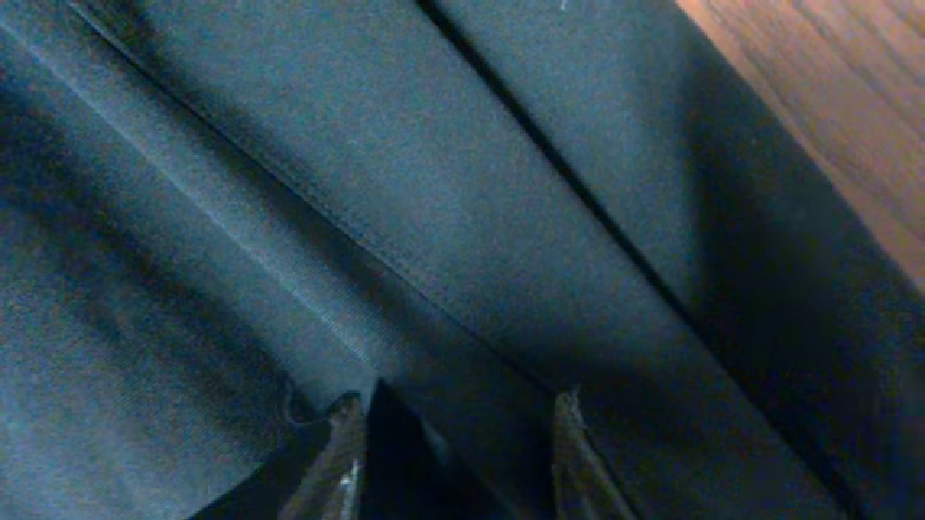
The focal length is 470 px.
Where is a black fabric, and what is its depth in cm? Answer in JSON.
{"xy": [291, 142], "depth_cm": 10.4}
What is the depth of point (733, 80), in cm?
10.3
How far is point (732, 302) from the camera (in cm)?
10.1
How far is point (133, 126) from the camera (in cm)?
10.2
